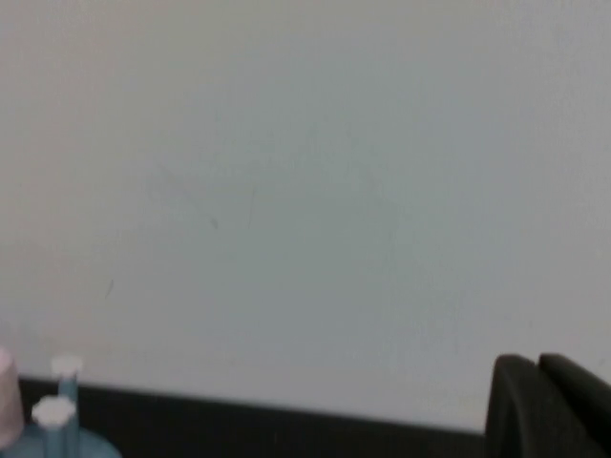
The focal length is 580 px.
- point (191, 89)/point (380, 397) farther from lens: Point (380, 397).
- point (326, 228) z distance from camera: 57.0 centimeters.
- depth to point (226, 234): 57.6 centimeters.
